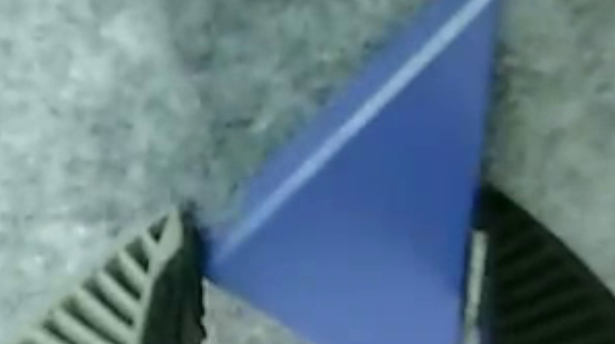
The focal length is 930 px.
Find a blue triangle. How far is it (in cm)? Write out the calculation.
Pixel: (345, 235)
Endpoints: (263, 167), (474, 192)
Span in pixels = √((474 − 263)² + (192 − 167)²) = 212 px
Physical span ≈ 2.6 cm
Depth = focal length × physical span ÷ span in pixels = 930 × 2.6 ÷ 212 = 11.4 cm
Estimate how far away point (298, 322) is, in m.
0.118
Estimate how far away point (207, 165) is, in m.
0.119
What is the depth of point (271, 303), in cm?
11.7
